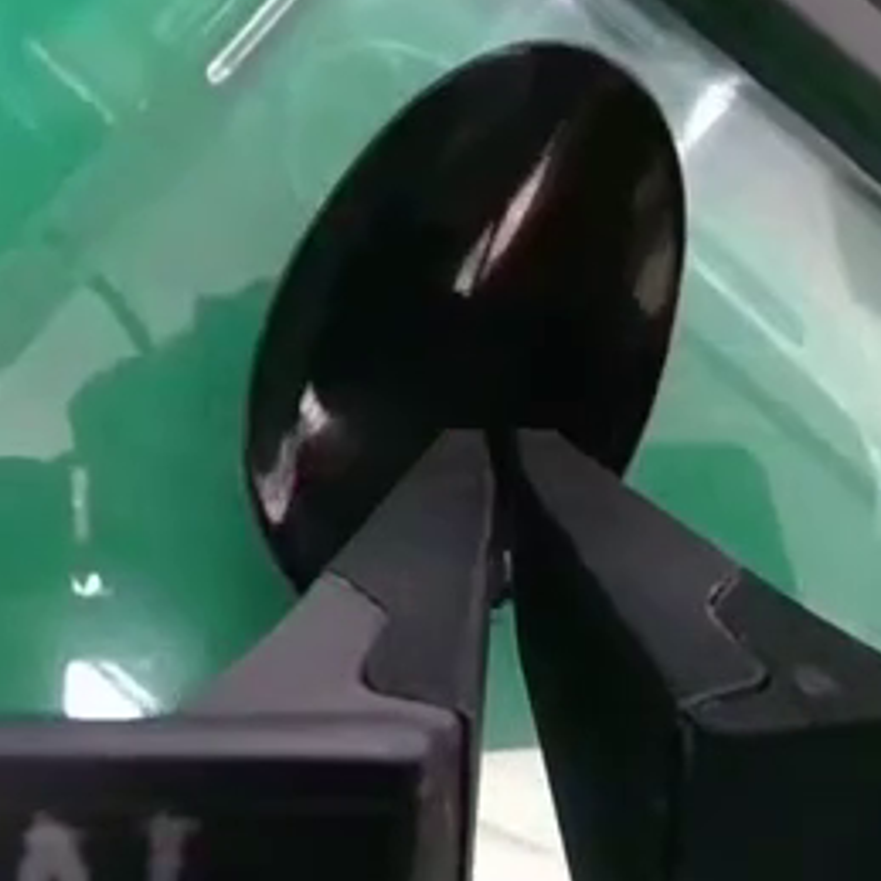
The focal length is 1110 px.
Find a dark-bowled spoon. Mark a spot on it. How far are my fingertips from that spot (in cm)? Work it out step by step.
Where the fingertips would meet: pixel (522, 490), depth ≈ 10.9 cm
Dark-bowled spoon: pixel (474, 324), depth ≈ 10.8 cm
Ahead = object depth − fingertip depth = 10.8 − 10.9 = -0.1 cm
Right of the fingertips ≈ -0.5 cm
Down from the fingertips ≈ -1.6 cm
Total distance = √(ahead² + right² + down²) = √((-0.1)² + (-0.5)² + (-1.6)²) = 1.7 cm
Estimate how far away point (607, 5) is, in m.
0.137
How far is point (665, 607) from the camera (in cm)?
7.0
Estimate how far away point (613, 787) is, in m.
0.074
